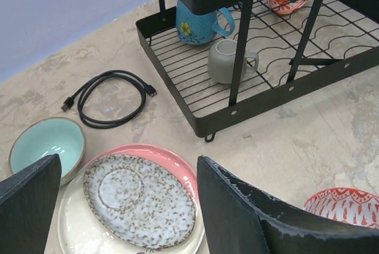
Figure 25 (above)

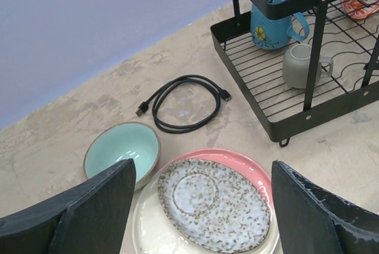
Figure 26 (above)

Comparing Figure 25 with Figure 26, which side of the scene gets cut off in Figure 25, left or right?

left

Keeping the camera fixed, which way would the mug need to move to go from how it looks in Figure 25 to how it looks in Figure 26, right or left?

right

